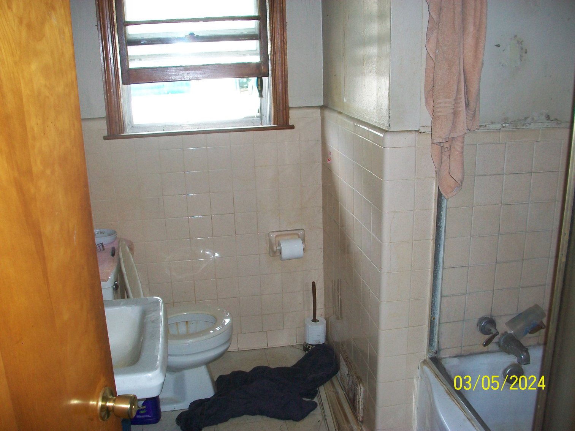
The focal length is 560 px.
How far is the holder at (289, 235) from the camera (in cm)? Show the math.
Edges: (268, 242), (305, 242)
Physical size ≈ 18.2 cm
Size in pixels = 305 − 268 = 37 px
Depth = focal length × physical size ÷ size in pixels = 560 × 18.2 ÷ 37 = 275.5 cm
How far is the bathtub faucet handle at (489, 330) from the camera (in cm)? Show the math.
Edges: (481, 316), (489, 343)
Physical size ≈ 10.4 cm
Size in pixels = √((489 − 481)² + (343 − 316)²) = 28 px
Depth = focal length × physical size ÷ size in pixels = 560 × 10.4 ÷ 28 = 208.0 cm
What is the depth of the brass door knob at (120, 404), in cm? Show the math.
Edges: (97, 404), (137, 404)
Physical size ≈ 7.6 cm
Size in pixels = 137 − 97 = 40 px
Depth = focal length × physical size ÷ size in pixels = 560 × 7.6 ÷ 40 = 106.4 cm
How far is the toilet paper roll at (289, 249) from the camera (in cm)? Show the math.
Edges: (279, 249), (303, 249)
Physical size ≈ 11.8 cm
Size in pixels = 303 − 279 = 24 px
Depth = focal length × physical size ÷ size in pixels = 560 × 11.8 ÷ 24 = 275.3 cm
